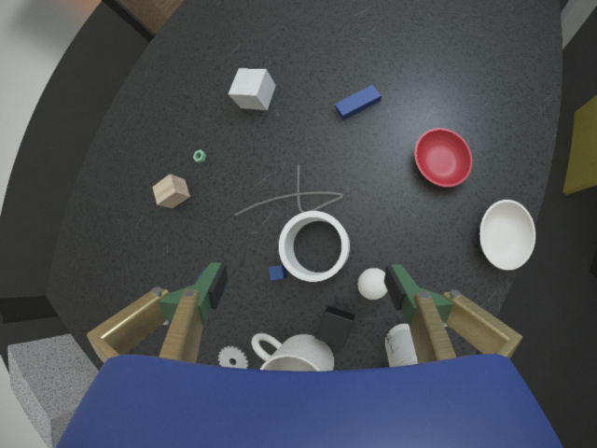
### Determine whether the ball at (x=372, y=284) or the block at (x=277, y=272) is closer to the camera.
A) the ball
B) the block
A

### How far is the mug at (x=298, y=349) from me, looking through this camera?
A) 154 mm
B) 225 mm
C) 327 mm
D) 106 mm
C

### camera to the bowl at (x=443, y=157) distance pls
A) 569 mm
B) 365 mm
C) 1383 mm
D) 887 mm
B

